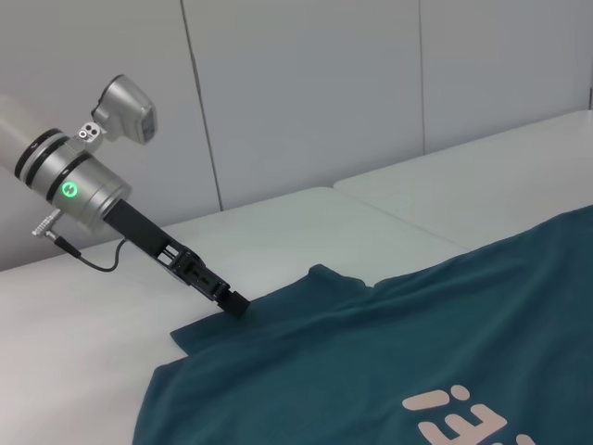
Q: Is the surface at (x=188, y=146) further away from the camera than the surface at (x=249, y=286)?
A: Yes.
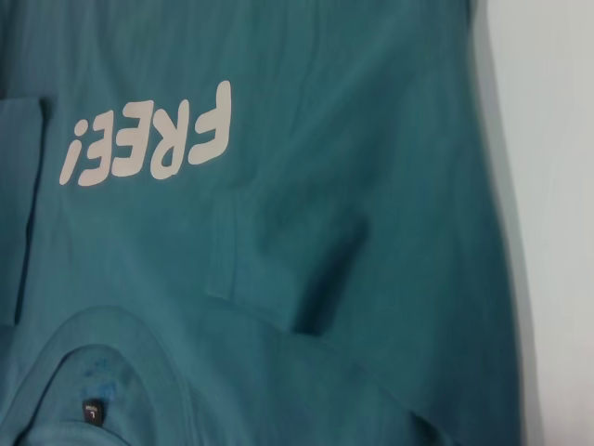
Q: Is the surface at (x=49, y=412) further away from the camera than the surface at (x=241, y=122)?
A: Yes.
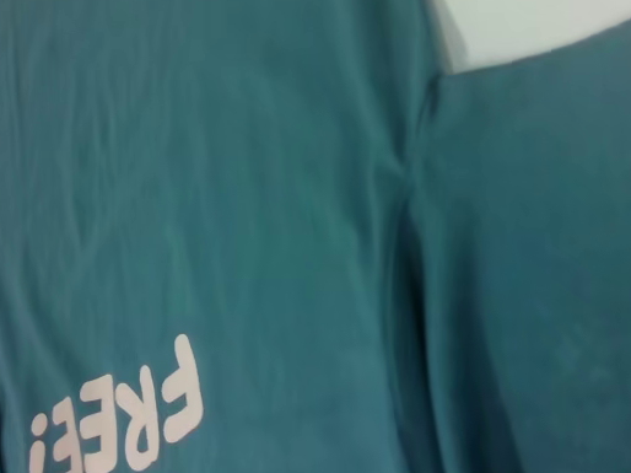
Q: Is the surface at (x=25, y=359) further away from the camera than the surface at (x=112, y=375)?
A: Yes.
